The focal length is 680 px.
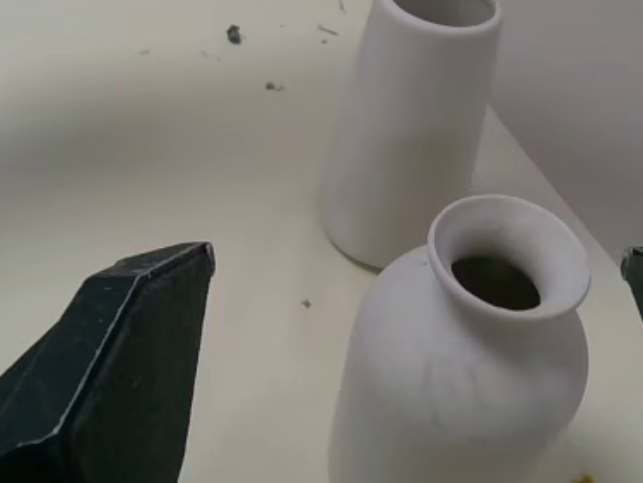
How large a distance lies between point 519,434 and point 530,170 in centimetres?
26.8

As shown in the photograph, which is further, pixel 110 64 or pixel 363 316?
pixel 110 64

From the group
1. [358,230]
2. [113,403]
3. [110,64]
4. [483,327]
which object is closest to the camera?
[113,403]

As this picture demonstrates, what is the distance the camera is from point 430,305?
0.199m

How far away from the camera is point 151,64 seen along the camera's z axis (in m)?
0.458

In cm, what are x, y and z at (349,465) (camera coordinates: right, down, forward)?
(1.1, 8.2, 25.4)

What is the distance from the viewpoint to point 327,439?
0.291m

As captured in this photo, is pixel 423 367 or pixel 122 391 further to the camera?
pixel 423 367

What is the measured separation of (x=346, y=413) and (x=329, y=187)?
0.469 ft

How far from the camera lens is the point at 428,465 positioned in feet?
0.700

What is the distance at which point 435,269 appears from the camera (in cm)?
18.4

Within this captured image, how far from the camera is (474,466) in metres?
0.206

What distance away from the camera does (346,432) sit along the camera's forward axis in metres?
0.251

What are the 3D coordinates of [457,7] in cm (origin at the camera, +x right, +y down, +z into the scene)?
(6.2, -10.7, 29.9)

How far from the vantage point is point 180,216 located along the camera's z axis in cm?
36.8

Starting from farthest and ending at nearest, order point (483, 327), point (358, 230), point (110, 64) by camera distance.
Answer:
point (110, 64) → point (358, 230) → point (483, 327)

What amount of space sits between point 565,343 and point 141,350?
0.148m

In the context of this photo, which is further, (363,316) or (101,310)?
(363,316)

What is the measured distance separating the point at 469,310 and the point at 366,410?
0.063 metres

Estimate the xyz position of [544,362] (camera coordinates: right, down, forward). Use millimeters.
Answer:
(62, 34, 187)

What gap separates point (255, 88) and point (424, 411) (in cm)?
30.3

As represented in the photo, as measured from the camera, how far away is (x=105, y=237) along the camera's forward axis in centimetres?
35.4

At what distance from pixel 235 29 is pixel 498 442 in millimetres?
389
